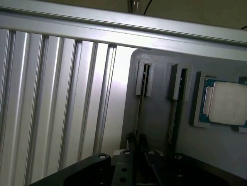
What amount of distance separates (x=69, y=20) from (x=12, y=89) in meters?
0.107

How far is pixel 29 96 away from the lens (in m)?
0.182

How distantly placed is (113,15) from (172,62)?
3.39 inches

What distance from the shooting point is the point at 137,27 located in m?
0.175

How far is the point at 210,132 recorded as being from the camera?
0.171 metres

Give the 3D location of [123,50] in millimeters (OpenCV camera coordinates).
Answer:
(0, -51, 177)

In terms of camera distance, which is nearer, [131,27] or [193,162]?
[193,162]

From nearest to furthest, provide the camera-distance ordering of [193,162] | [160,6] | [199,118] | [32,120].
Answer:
1. [193,162]
2. [199,118]
3. [32,120]
4. [160,6]

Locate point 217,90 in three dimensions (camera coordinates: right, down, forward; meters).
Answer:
(0.098, -0.005, 0.156)

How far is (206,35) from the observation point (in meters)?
0.173

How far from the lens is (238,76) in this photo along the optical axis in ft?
0.549

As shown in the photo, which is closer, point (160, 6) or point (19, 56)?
point (19, 56)

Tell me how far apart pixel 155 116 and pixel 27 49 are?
171 mm

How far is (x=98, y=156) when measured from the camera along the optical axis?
0.328 ft

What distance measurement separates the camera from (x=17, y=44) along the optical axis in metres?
0.180

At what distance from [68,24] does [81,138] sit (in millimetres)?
138

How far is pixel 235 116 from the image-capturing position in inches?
6.18
